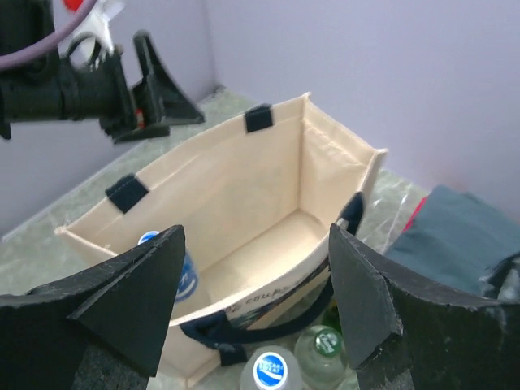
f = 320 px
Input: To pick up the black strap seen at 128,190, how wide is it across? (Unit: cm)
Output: 3.5 centimeters
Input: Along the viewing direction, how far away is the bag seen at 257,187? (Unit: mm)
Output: 497 millimeters
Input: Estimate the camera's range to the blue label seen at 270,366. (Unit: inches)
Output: 10.9 inches
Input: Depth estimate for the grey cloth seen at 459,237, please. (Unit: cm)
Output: 50.4 centimeters
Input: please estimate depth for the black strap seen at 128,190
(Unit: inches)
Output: 13.6 inches
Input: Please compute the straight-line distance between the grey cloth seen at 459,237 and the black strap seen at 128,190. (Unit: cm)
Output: 48.9 centimeters
